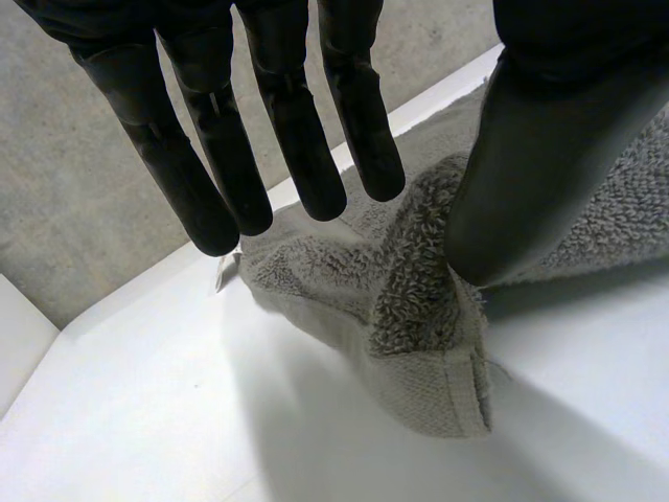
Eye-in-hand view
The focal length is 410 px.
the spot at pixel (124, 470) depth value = 22.2 centimetres
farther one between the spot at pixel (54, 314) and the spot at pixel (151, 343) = the spot at pixel (54, 314)
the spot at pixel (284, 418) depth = 19.6 centimetres
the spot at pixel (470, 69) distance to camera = 70.4 centimetres
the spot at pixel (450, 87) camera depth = 66.2 centimetres
